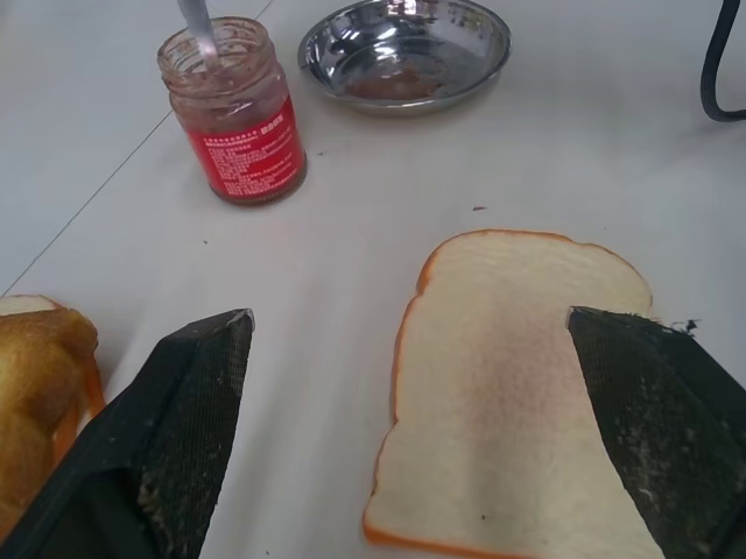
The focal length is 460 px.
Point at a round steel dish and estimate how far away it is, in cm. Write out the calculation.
Position in the image: (389, 57)
Edges: (297, 57), (507, 57)
Span in the image = 507 - 297 = 210 px
Physical span ≈ 13.6 cm
Depth = focal length · physical span / span in the image = 460 · 13.6 / 210 = 29.8 cm
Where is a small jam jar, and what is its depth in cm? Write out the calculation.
Position in the image: (231, 107)
Edges: (186, 130), (288, 93)
Span in the image = √((288 - 186)² + (130 - 93)²) = 109 px
Physical span ≈ 5.1 cm
Depth = focal length · physical span / span in the image = 460 · 5.1 / 109 = 21.5 cm
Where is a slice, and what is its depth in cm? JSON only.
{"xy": [495, 468], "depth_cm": 15.3}
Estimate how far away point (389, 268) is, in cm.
22.0
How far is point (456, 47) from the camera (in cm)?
32.2
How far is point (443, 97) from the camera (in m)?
0.267
